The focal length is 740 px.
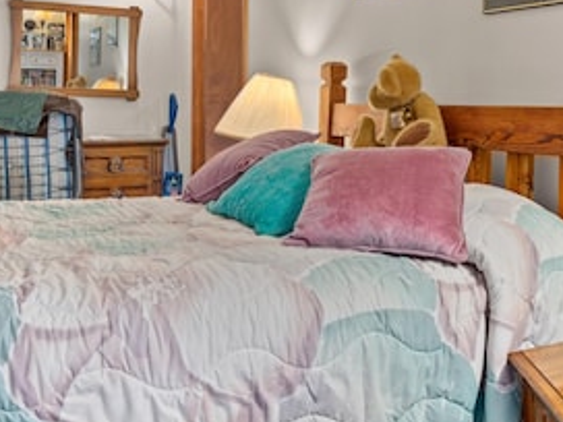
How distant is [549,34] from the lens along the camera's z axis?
7.20 ft

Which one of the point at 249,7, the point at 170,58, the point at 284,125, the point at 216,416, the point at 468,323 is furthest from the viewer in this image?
the point at 170,58

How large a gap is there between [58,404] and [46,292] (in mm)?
205

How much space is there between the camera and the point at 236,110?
136 inches

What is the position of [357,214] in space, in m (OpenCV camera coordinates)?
(0.17, 0.00, 1.80)

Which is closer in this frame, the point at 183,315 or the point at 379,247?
the point at 183,315

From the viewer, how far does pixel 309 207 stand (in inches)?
75.1

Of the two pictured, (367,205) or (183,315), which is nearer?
(183,315)

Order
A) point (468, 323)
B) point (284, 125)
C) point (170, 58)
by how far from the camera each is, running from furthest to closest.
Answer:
point (170, 58) > point (284, 125) > point (468, 323)

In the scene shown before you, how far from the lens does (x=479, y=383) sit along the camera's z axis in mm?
1663

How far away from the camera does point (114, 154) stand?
404cm

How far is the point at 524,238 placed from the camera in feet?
5.81

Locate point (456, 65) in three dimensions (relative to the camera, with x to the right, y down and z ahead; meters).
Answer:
(0.57, -0.49, 2.56)

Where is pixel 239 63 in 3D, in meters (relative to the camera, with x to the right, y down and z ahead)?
(-0.25, -0.84, 4.17)

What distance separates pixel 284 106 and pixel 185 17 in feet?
5.91

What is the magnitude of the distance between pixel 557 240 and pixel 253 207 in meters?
0.78

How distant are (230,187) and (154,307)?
3.87 feet

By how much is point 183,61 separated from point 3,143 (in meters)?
1.69

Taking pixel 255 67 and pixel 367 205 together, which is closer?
pixel 367 205

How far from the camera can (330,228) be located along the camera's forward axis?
1.80m

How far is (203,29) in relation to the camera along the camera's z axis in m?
4.63

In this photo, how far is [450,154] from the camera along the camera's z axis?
1.90 m

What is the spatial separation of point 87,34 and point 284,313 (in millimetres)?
3715
